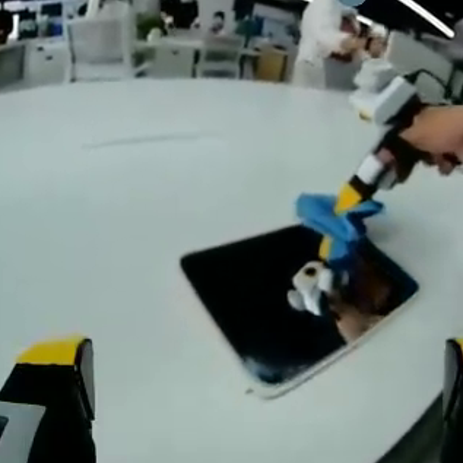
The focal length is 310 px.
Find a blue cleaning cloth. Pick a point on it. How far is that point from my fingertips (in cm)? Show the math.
Where the fingertips would meet: pixel (253, 323), depth ≈ 12.4 cm
Blue cleaning cloth: pixel (317, 213), depth ≈ 39.6 cm
Ahead = object depth - fingertip depth = 39.6 - 12.4 = 27.2 cm
Right of the fingertips ≈ 7.8 cm
Down from the fingertips ≈ -3.8 cm
Distance = √(ahead² + right² + down²) = √(27.2² + 7.8² + (-3.8)²) = 28.6 cm
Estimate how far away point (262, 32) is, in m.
4.270
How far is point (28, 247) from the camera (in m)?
0.268
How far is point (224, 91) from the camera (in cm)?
101.8
